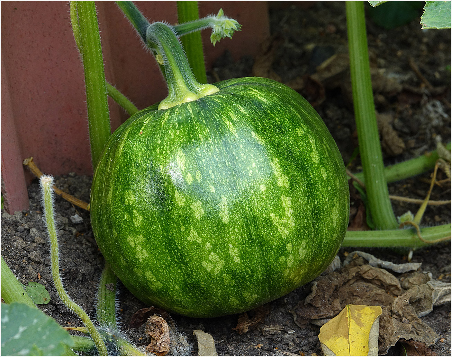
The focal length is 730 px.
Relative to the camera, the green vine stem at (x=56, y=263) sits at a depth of 47.4 cm.
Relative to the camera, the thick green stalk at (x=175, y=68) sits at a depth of 53.9 cm.
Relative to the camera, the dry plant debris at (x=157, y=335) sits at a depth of 50.9 cm.
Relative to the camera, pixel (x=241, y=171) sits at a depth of 48.8 cm.
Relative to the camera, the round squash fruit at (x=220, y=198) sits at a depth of 48.4 cm.
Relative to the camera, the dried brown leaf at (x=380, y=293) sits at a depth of 57.1 cm.
